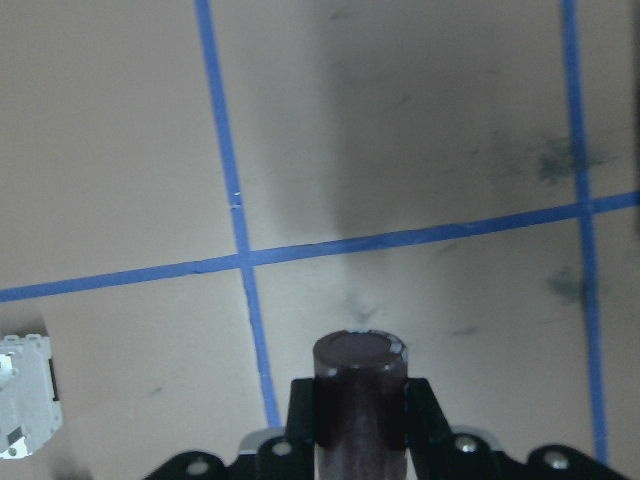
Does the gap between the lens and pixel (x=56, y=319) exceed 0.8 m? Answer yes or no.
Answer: no
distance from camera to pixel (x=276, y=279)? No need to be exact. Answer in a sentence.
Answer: Relative to the camera, pixel (x=276, y=279) sits at a depth of 0.33 m.
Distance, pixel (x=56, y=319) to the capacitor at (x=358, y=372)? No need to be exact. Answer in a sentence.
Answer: A string stretched from pixel (x=56, y=319) to the capacitor at (x=358, y=372) would measure 0.29 m.
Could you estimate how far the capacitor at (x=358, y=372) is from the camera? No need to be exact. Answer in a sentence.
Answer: The distance between the lens and the capacitor at (x=358, y=372) is 0.14 m.
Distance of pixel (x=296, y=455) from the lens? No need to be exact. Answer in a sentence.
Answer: From the lens, pixel (x=296, y=455) is about 0.11 m away.
